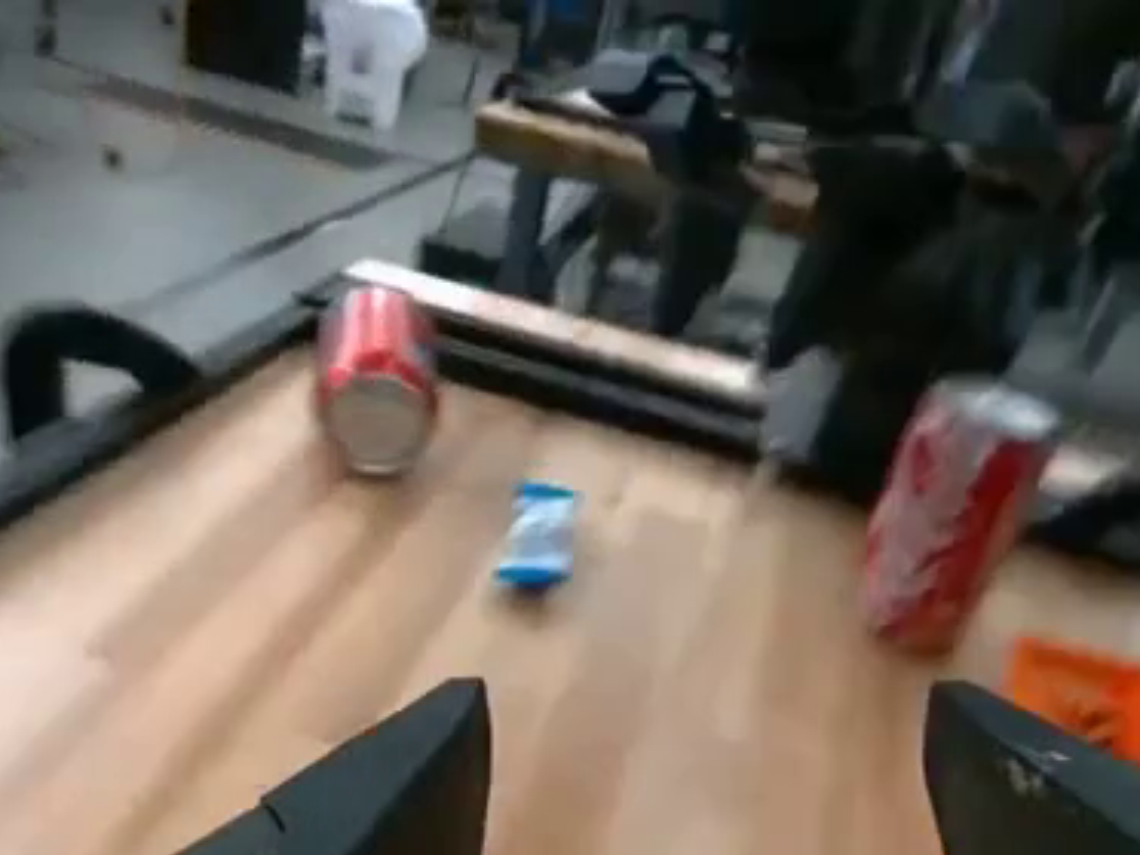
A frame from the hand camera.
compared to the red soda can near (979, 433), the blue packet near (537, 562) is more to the left in this shot.
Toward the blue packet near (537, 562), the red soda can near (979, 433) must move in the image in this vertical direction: down.
